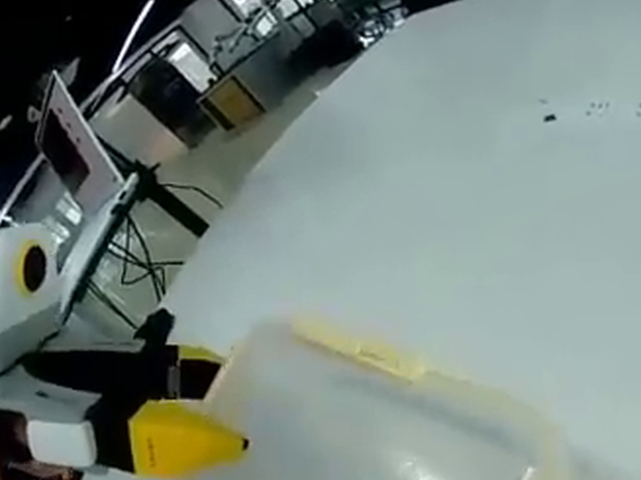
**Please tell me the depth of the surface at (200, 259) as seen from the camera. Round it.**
58 centimetres.

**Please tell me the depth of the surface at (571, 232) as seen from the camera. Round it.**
21 centimetres.

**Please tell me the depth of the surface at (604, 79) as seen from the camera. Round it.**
30 centimetres.

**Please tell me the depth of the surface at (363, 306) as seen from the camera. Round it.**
28 centimetres.

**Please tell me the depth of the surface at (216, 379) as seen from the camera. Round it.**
22 centimetres.

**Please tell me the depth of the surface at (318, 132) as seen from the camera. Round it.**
61 centimetres.

